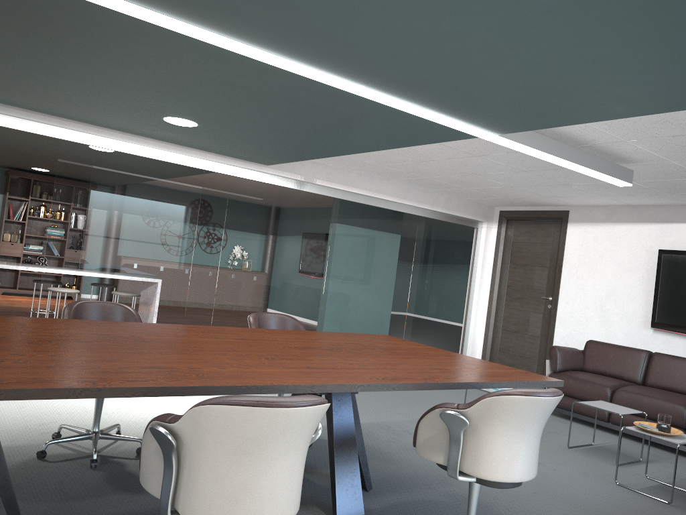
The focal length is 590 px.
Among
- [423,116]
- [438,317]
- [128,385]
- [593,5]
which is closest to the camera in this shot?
[128,385]

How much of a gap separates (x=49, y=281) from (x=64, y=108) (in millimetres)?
1448

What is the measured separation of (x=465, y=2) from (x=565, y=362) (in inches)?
173

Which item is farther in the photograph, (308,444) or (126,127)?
(126,127)

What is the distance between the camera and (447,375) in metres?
2.62

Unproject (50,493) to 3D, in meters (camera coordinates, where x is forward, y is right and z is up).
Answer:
(2.55, -1.26, -1.01)

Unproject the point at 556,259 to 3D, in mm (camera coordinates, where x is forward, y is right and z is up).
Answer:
(7205, 2588, -28)

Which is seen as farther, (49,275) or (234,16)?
(49,275)

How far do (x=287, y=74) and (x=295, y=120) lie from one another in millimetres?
929

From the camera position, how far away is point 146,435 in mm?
1739

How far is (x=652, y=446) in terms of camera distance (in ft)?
15.8

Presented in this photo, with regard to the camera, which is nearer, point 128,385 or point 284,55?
point 128,385

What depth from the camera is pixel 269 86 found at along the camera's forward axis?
319cm

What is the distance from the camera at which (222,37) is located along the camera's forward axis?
8.30ft

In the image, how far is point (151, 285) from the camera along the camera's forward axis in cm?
543

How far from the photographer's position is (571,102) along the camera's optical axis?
9.21 ft

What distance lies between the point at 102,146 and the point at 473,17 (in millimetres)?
3947

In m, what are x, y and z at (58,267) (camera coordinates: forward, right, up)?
(4.97, -2.38, -0.09)

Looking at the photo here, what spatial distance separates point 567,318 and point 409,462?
4.04m

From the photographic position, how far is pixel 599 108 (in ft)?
9.32

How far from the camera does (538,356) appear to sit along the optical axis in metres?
7.25

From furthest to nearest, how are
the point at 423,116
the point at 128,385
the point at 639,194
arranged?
the point at 639,194 → the point at 423,116 → the point at 128,385

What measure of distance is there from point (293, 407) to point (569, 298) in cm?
608
